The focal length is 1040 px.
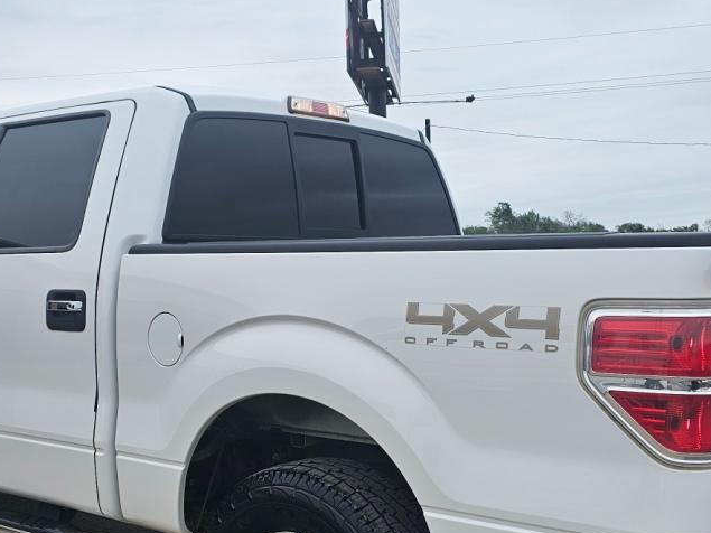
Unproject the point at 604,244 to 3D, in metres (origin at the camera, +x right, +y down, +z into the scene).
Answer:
(0.54, -0.04, 2.31)

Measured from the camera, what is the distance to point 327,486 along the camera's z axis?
2.75 meters

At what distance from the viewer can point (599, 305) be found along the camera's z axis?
230 cm

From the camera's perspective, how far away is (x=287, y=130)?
4.04 meters

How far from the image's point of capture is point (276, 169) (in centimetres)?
395

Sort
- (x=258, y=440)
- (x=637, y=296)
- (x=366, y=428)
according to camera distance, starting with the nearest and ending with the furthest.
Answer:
(x=637, y=296)
(x=366, y=428)
(x=258, y=440)

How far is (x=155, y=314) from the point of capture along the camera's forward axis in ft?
10.6

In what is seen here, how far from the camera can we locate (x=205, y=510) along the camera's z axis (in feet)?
10.4

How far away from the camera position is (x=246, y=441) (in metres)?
3.34

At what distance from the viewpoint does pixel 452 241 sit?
102 inches

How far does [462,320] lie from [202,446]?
1.10 metres

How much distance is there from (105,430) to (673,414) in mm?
1911

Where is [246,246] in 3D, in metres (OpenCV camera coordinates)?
(-0.32, -0.05, 3.04)

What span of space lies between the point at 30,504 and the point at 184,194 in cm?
175

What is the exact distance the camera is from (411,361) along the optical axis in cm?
263

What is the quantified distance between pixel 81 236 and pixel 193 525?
1046 mm

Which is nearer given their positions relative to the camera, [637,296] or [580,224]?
[637,296]

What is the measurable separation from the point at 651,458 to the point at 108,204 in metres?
2.04

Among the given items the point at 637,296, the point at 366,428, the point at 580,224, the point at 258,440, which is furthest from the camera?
the point at 580,224

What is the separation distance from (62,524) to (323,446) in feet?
3.65

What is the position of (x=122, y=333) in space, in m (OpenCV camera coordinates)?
(-0.75, 0.22, 3.33)
